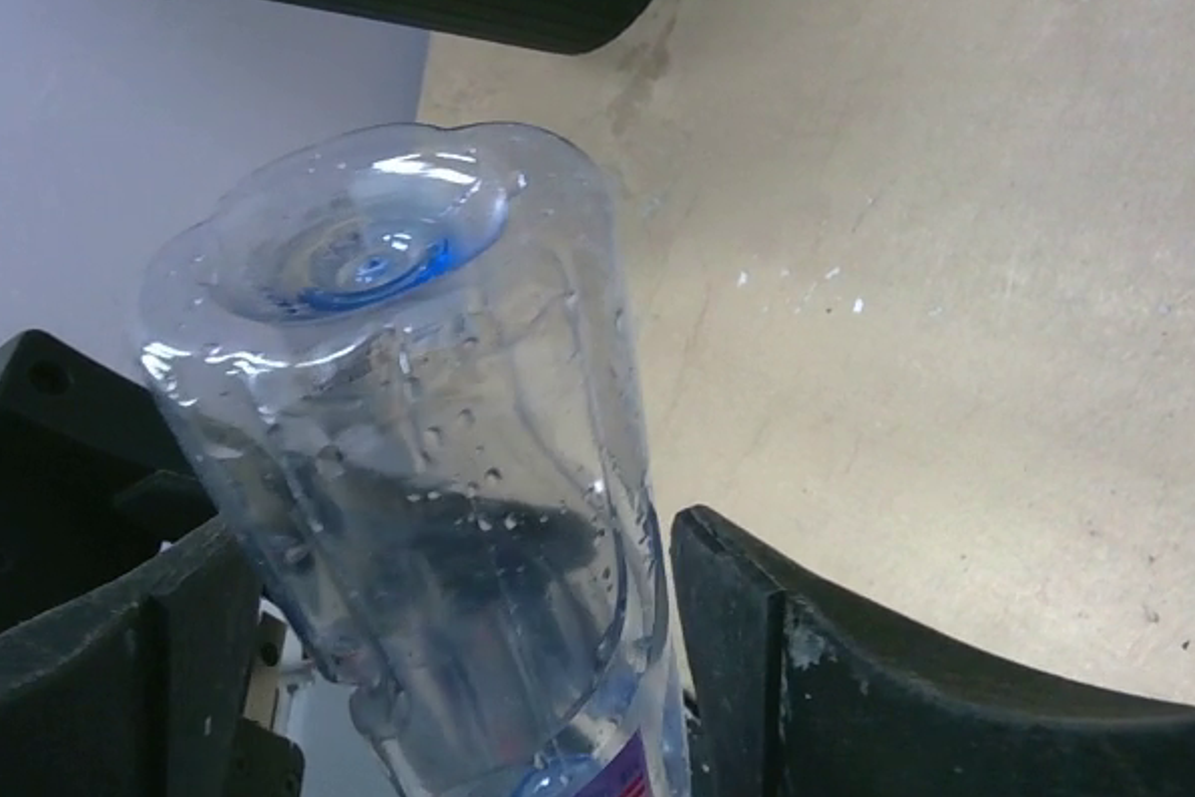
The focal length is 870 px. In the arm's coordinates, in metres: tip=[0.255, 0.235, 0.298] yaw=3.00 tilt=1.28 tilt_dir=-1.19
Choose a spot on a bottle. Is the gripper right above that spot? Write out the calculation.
Bottle: at (386, 326)
Where the gripper would land: (1183, 505)
Gap right in the picture ≈ 0.044 m, ignoring height (the point only appears left of the landing spot because of the viewpoint)
Gap up in the picture ≈ 0.022 m
Picture right, in the arm's axes = (cos(yaw), sin(yaw)) = (cos(3.00), sin(3.00)) = (-0.990, 0.141)
Picture up, in the arm's axes = (-sin(yaw), cos(yaw)) = (-0.141, -0.990)
Move = gap right * picture right + gap up * picture up = 0.044 * (-0.990, 0.141) + 0.022 * (-0.141, -0.990) = (-0.047, -0.016) m
New position = tip + move = (0.255, 0.235) + (-0.047, -0.016) = (0.208, 0.219) m
Distance to move = sqrt((-0.047)^2 + (-0.016)^2) = 0.050 m
Lined up (within 0.02 m)? 0.050 >= 0.02, so no
